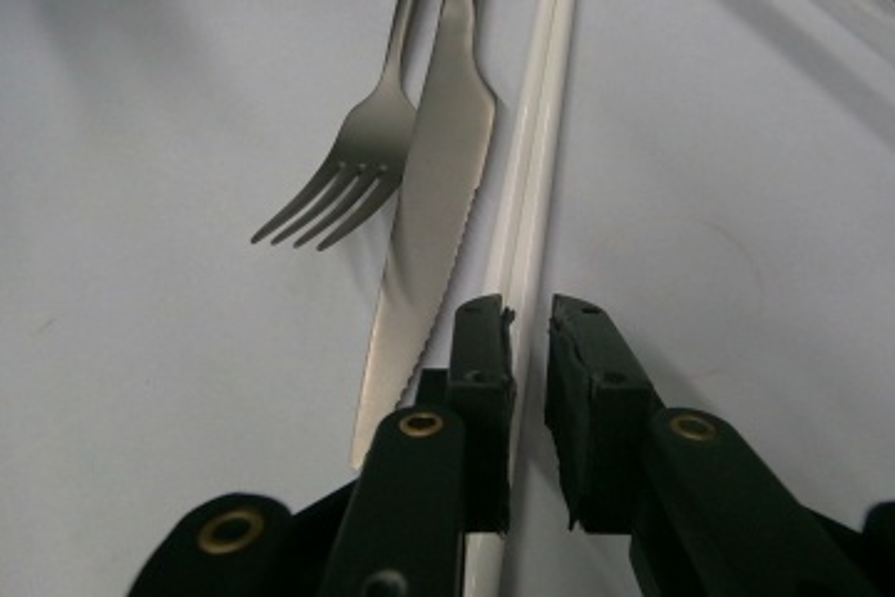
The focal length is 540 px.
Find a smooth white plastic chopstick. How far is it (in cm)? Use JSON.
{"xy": [513, 267], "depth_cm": 12.9}
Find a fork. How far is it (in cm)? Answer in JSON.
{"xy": [356, 177], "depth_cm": 14.3}
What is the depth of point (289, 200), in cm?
14.6
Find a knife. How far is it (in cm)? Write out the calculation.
Position in the image: (456, 108)
Edges: (394, 229), (458, 243)
Span in pixels = sqrt((458 - 394)^2 + (243 - 229)^2) = 66 px
Actual span: about 1.6 cm
Depth = focal length * actual span / span in pixels = 540 * 1.6 / 66 = 13.1 cm
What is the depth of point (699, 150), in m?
0.131
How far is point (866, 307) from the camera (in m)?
0.114
